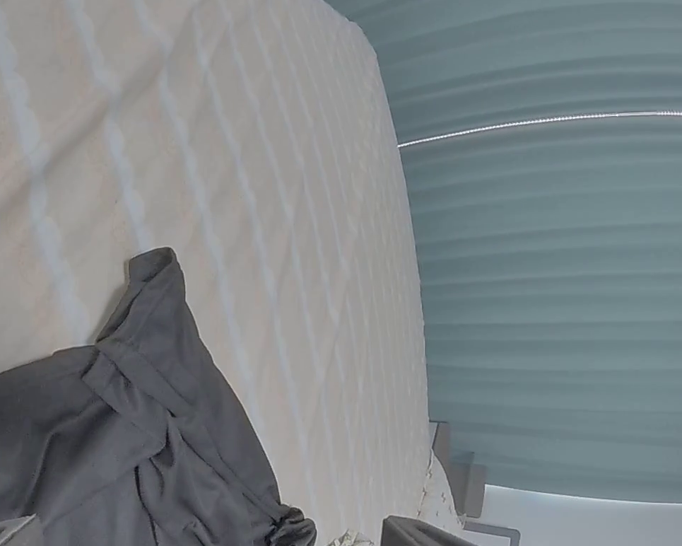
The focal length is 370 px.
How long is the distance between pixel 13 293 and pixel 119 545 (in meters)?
0.198

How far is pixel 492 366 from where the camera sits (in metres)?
1.681

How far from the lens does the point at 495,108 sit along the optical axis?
1386 mm

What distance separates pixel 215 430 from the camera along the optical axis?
0.939ft

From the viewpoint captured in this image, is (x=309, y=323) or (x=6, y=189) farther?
(x=309, y=323)

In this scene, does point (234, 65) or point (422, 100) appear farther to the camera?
point (422, 100)

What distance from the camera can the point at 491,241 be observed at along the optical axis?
1.537m

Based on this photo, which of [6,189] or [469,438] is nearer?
[6,189]

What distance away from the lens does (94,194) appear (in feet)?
0.704

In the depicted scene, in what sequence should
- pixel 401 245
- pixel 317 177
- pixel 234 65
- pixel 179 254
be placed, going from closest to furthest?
pixel 179 254
pixel 234 65
pixel 317 177
pixel 401 245

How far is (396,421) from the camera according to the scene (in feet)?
3.096

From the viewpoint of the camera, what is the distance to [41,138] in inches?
7.03

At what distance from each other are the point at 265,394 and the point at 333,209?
33.9cm

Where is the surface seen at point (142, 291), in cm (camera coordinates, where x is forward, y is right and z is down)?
(21.1, -12.5, 0.9)

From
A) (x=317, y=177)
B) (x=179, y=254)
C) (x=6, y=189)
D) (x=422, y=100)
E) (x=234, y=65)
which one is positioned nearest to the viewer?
(x=6, y=189)

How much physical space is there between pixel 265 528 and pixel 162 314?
30.8 centimetres

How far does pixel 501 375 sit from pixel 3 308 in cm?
184.4

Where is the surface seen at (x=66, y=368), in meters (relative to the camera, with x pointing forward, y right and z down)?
(0.169, -0.159, 0.052)

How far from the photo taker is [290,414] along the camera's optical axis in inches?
17.03

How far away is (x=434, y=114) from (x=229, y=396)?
1441 mm

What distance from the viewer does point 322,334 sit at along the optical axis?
533 mm

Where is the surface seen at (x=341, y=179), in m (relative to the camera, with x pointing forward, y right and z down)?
(0.670, 0.004, -0.165)

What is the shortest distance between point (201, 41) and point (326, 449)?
1.838 feet
